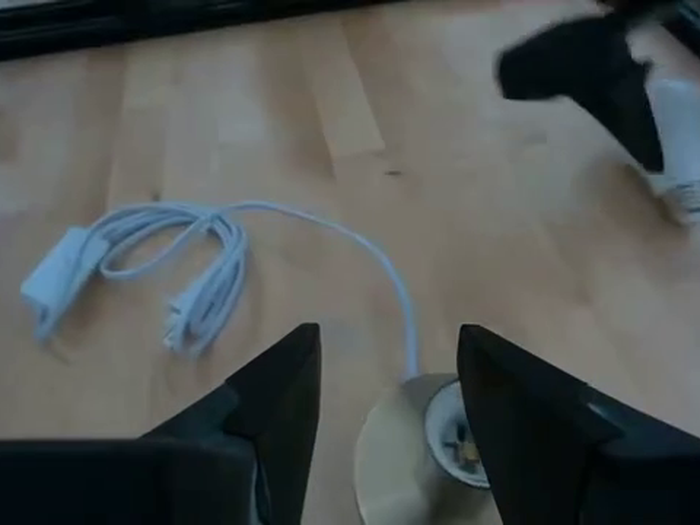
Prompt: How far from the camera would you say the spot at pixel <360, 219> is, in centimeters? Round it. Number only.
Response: 33

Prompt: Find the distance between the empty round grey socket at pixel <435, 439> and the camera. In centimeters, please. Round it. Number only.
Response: 17

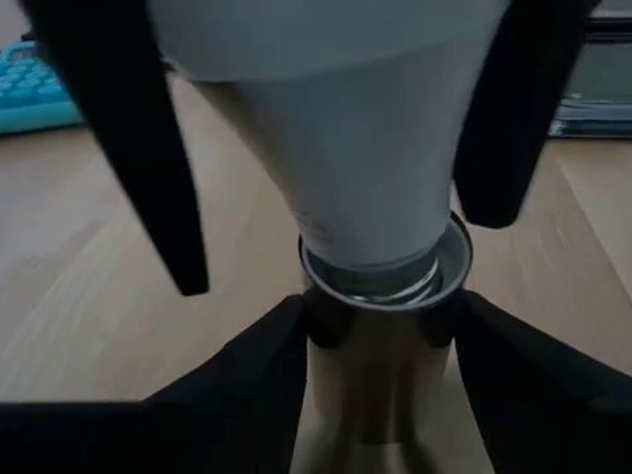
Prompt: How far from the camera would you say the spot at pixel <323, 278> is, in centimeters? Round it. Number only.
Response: 9

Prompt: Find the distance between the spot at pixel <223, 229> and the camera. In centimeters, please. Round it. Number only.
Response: 23

